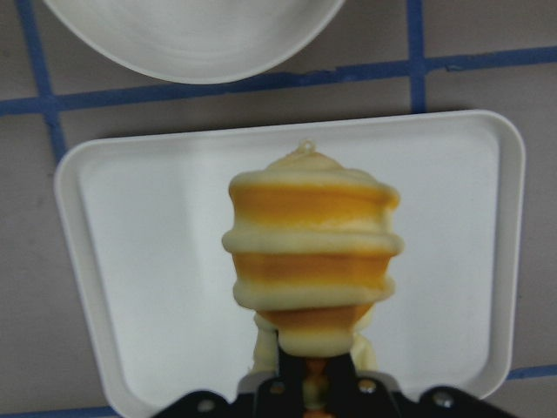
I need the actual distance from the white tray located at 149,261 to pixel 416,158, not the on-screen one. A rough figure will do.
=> ~0.20 m.
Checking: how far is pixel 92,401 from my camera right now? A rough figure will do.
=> ~0.32 m.
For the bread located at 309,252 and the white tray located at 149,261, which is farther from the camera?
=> The white tray.
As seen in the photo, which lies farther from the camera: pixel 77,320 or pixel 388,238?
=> Pixel 77,320.
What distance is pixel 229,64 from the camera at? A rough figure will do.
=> ~0.24 m.
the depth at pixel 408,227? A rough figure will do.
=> ~0.29 m.
